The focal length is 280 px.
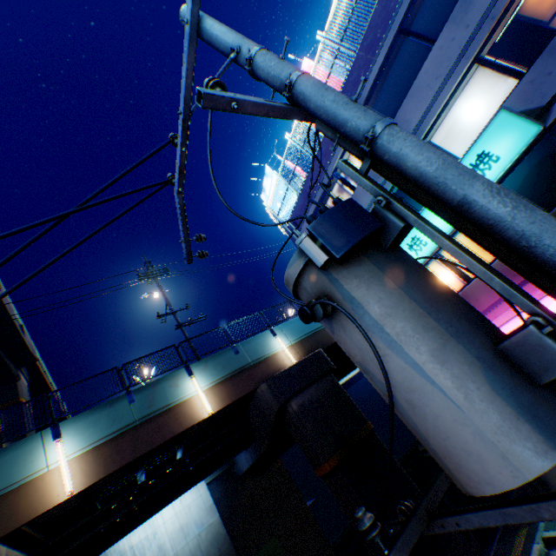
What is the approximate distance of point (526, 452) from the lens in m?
1.21

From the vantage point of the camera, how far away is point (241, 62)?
92.3 inches

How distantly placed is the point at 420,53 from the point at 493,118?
154 inches

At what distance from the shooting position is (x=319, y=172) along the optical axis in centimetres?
266

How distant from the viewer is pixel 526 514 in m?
1.53

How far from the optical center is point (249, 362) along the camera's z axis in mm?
14453

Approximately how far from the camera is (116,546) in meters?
14.6

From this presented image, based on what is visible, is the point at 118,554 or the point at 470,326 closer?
the point at 470,326

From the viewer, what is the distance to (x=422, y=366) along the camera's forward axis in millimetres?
1452

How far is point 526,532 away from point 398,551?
12.2 m

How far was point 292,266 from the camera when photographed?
1.95 meters

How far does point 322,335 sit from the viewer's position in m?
17.2

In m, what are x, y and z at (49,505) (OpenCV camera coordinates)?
(-7.30, 7.25, 8.87)

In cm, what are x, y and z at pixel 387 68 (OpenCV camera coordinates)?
(429, -819, 1085)

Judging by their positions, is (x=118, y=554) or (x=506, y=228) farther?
(x=118, y=554)

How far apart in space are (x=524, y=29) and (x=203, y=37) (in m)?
10.6

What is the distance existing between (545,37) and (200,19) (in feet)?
34.3

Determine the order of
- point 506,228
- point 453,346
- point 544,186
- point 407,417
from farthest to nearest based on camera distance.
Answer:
point 544,186 → point 407,417 → point 453,346 → point 506,228

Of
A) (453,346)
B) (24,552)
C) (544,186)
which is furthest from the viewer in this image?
(24,552)

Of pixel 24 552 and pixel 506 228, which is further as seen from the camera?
pixel 24 552

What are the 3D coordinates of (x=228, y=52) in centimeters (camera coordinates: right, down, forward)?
(-44, -198, 244)

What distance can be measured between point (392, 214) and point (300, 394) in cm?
1306

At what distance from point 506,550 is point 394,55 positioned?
17.7 meters
